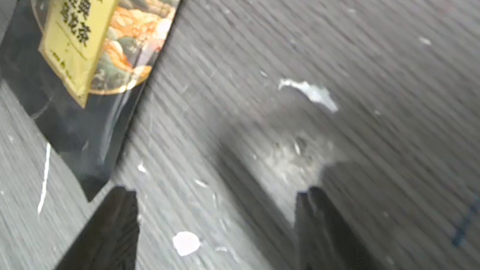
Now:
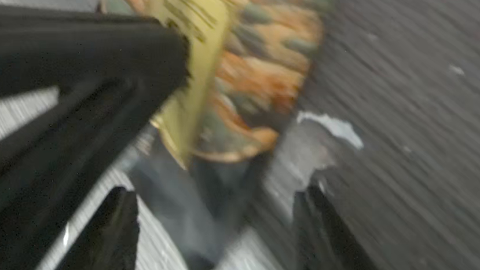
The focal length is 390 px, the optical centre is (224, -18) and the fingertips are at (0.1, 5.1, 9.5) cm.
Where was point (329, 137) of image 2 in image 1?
[307, 102]
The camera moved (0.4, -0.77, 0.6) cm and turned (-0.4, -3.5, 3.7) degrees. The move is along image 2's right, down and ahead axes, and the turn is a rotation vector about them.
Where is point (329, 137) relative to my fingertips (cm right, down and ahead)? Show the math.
In image 1: (307, 102)
Lens distortion: small
With the camera's turn undone = (307, 102) rotated by (0.4, 3.5, -3.7) degrees = (340, 94)
Shift in y = 94 − 137 = -43 px
Pixels from centre = 94 − (-18) = 112 px
Depth = (focal length × move down − pixels from centre × move ahead) ÷ shift = (390 × (-0.77) − 112 × 0.6) ÷ (-43) = (-300.3 − 67.2) ÷ (-43) = -367.5 ÷ (-43) = 8.5 cm
Right of the camera ≈ 2.3 cm
Down from the camera ≈ 3.2 cm
From the fingertips = (right, down, depth) − fingertips = (2.3, 3.2, 8.5) − (0.1, 5.1, 9.5) = (2.2, -1.9, -1.0) cm
Between the fingers? no
